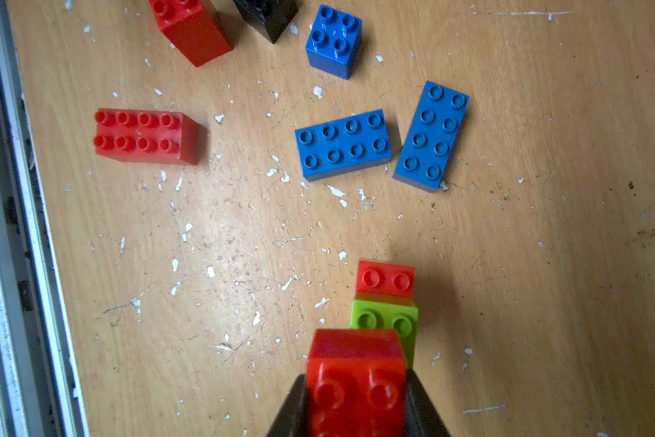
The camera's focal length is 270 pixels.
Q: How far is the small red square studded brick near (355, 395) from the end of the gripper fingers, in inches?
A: 0.6
